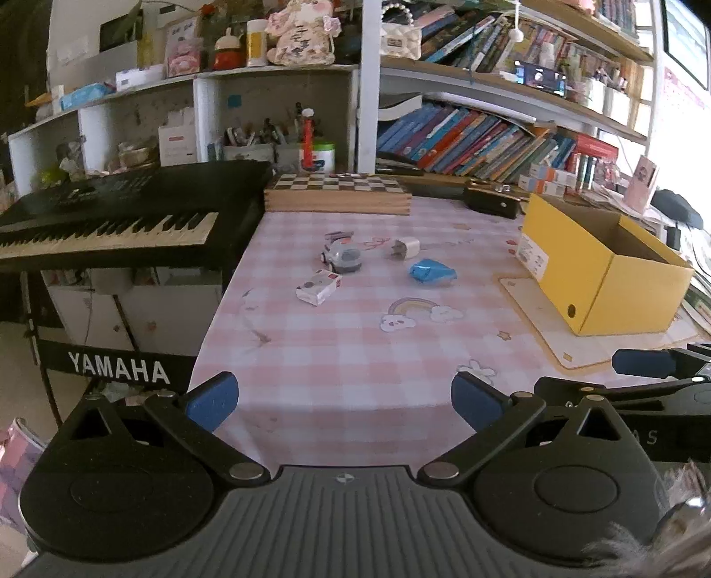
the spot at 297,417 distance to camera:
270 millimeters
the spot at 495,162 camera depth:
805 millimeters
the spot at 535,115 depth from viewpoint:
793 millimeters
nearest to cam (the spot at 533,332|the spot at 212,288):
the spot at 533,332
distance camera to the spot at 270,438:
286 millimeters
